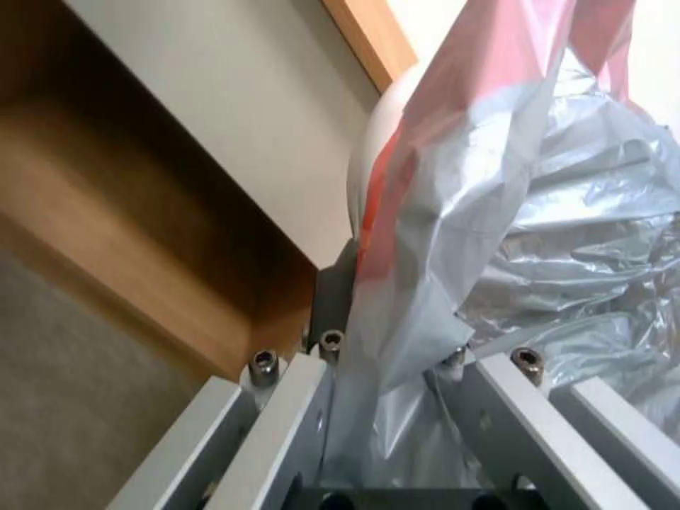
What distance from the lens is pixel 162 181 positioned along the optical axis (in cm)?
53.0

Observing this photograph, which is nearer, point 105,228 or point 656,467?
point 656,467

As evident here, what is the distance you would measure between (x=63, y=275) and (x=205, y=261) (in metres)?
0.181

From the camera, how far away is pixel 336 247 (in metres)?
0.355

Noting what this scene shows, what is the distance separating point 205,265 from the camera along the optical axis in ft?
1.754

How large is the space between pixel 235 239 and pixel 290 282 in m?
0.147

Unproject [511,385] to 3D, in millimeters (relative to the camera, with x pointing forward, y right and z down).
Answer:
(79, 40, 23)

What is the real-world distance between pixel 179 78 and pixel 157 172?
303mm

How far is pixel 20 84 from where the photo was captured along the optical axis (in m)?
0.391

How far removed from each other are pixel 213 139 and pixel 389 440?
0.260m

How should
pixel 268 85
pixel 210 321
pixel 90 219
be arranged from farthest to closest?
pixel 210 321 > pixel 90 219 > pixel 268 85

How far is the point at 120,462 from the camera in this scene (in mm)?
420

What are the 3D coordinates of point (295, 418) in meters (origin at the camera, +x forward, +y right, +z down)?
(0.075, -0.009, 0.027)

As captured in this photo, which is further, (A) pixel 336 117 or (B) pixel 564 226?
(A) pixel 336 117

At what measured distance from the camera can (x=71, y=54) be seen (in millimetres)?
467

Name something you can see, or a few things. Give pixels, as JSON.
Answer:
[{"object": "garbage bag", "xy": [496, 234]}]

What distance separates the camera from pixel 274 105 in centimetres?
28.1

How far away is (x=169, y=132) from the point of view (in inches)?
22.94
